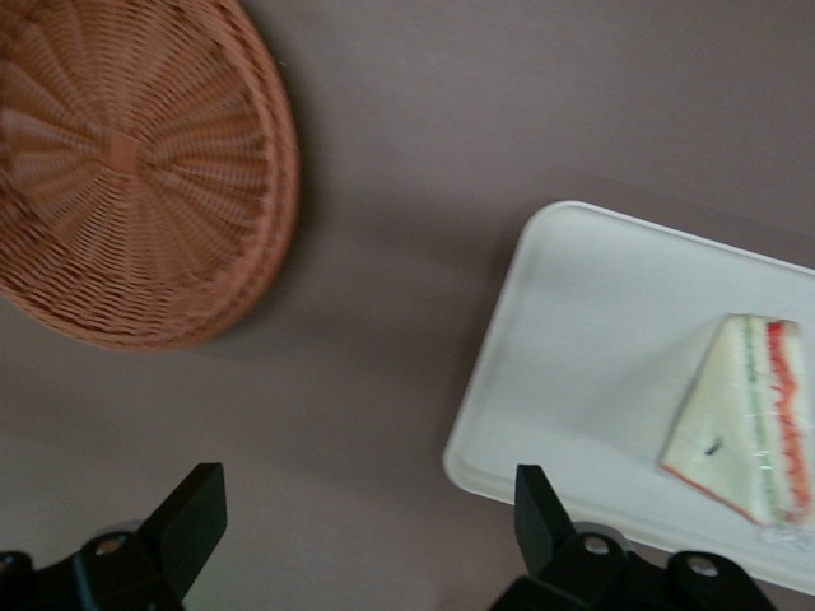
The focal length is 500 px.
The left/right displacement of the basket at pixel <148, 143> relative to the tool tip is 18.8 cm left.
For the arm to point straight at the basket at pixel <148, 143>, its up/down shift in the gripper's own frame is 14.4 cm up.
Along the gripper's pointing direction, the basket at pixel <148, 143> lies ahead of the fingertips by 24.1 cm.
